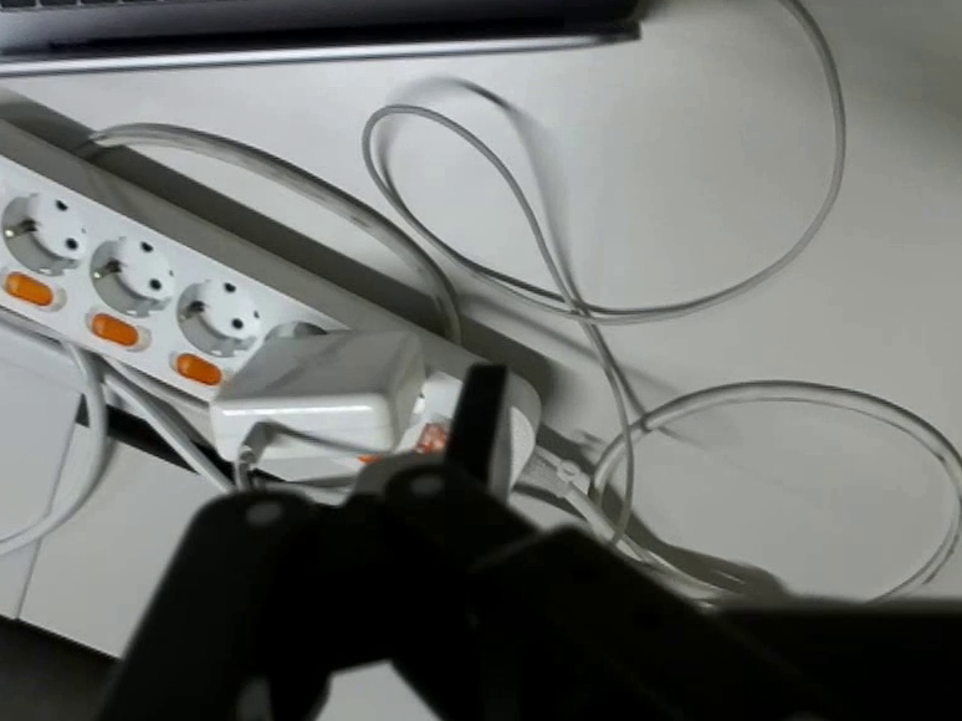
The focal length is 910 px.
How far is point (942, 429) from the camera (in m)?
0.483
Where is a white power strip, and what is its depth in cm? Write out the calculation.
Location: (117, 269)
Edges: (130, 366), (202, 219)
Apparent size = √((202 - 130)² + (366 - 219)²) = 164 px
Physical size ≈ 7.9 cm
Distance = focal length · physical size / apparent size = 910 · 7.9 / 164 = 43.8 cm
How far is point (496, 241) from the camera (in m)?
0.456
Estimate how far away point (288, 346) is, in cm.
40.7
